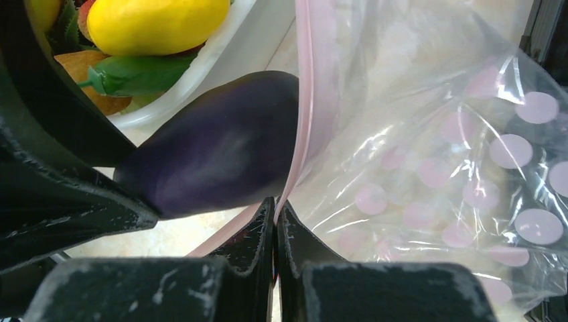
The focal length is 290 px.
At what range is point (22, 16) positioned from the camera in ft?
0.376

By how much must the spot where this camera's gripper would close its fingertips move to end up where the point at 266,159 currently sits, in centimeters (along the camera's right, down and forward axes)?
(-0.5, -2.2, 0.3)

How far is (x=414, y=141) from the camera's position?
0.300 metres

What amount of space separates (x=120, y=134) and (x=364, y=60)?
274mm

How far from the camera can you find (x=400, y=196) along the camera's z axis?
0.297 metres

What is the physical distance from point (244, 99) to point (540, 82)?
0.285 metres

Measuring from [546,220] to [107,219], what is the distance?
33.1 centimetres

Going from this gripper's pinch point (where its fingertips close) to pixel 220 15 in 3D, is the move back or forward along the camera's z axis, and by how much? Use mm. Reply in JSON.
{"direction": "forward", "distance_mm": 66}

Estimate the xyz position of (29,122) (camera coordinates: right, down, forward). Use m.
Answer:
(-0.081, -0.013, 0.091)

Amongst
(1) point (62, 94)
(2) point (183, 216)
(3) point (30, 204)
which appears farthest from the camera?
(2) point (183, 216)

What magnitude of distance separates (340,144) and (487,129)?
0.468ft

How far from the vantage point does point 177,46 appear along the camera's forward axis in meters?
0.227

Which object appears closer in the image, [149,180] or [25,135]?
[25,135]

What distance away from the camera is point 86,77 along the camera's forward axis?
217 mm

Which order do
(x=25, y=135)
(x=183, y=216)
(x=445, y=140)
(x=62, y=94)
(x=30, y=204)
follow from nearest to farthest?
(x=25, y=135) < (x=30, y=204) < (x=62, y=94) < (x=183, y=216) < (x=445, y=140)

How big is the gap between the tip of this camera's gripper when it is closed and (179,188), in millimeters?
54

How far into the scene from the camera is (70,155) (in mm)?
116

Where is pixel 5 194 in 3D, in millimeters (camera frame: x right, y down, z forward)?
(-105, 12, 108)

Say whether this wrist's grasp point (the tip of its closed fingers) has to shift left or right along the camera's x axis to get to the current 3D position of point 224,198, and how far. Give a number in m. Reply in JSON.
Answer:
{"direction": "left", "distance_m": 0.029}

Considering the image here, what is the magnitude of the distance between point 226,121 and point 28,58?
0.088m

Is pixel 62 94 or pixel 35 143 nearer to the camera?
pixel 35 143

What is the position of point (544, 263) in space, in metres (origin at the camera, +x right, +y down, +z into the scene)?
(0.220, 0.085, 0.242)

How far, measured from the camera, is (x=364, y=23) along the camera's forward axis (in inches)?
13.56

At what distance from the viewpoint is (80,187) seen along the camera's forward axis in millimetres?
119

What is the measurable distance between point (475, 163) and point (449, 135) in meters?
0.035

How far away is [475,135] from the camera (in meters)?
0.278
